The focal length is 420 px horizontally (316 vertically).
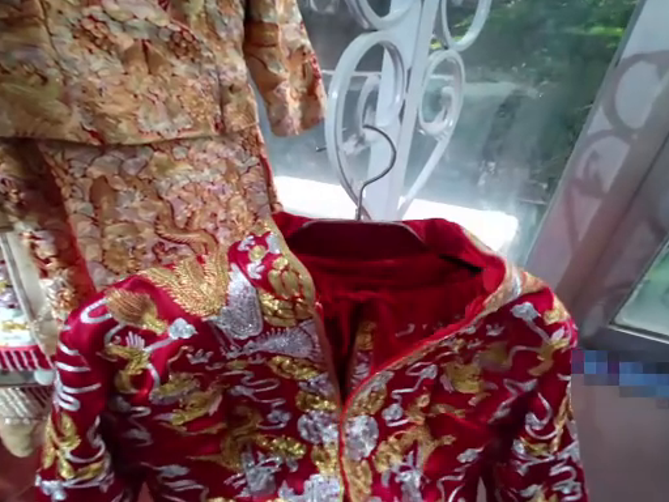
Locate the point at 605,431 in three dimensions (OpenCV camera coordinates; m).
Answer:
(0.453, 0.399, 0.670)

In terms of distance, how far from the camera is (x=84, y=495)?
358 mm

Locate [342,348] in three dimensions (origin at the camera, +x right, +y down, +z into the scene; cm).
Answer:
(0.7, 11.0, 35.0)

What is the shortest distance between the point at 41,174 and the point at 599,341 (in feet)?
2.720

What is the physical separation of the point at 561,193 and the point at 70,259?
2.074 feet

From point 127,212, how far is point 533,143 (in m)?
0.534

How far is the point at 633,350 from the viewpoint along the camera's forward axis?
25.32 inches

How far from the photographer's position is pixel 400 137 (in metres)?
0.351

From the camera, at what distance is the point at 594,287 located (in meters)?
0.621

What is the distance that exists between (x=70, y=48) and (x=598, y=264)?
0.704m

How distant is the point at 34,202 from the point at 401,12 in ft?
1.334

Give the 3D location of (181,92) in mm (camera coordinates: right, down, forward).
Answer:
(-173, -237, 490)

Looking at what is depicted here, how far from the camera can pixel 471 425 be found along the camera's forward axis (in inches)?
15.53

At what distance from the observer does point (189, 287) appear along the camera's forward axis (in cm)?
29.9

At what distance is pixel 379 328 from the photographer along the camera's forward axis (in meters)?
0.338

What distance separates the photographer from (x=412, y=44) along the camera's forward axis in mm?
308

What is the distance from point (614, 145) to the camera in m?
0.517
